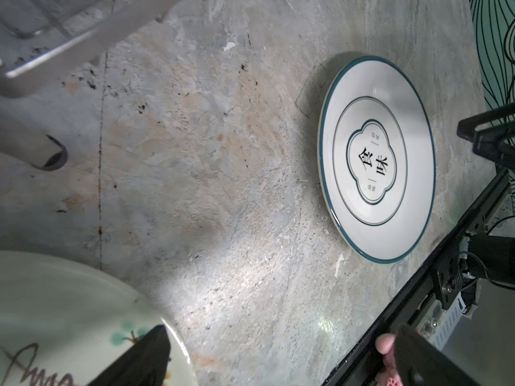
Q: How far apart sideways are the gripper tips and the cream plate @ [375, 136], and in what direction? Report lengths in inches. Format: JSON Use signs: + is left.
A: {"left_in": -4.4}
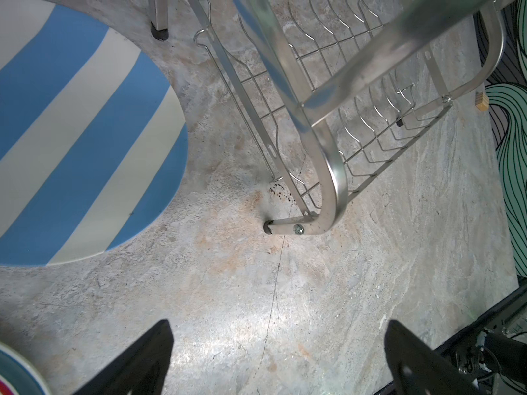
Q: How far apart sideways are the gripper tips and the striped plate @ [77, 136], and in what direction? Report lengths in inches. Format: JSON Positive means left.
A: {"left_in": 6.8}
